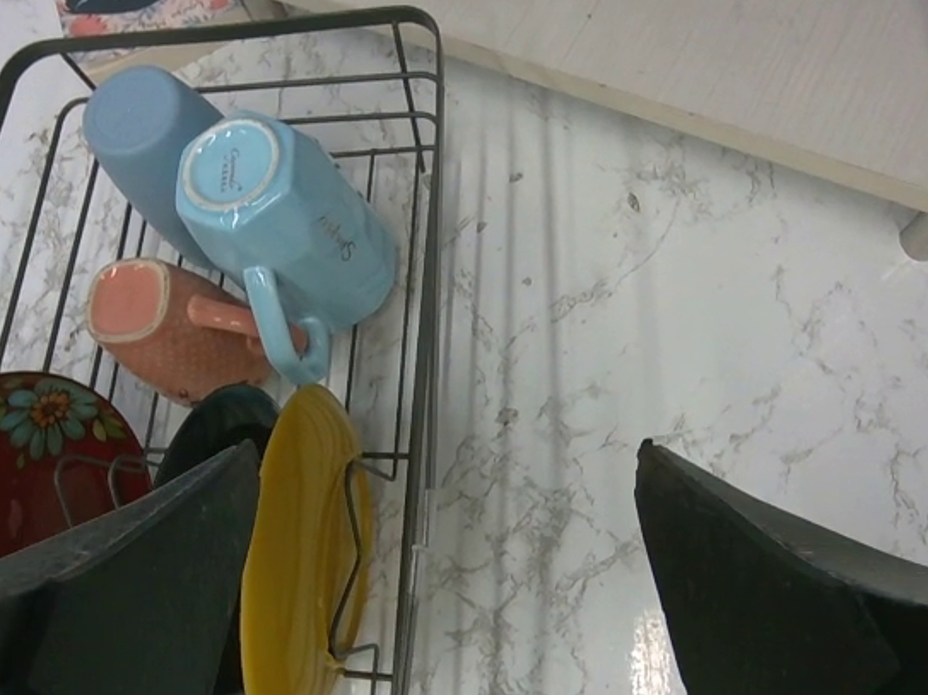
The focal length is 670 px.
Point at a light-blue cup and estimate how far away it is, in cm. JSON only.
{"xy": [264, 200], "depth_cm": 28.4}
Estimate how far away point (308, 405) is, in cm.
27.4
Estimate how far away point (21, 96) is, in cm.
51.9
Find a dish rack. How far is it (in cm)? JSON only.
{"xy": [40, 221], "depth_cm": 47.8}
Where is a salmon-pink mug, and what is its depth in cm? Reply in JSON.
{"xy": [170, 325], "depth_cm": 30.6}
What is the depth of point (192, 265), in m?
0.44
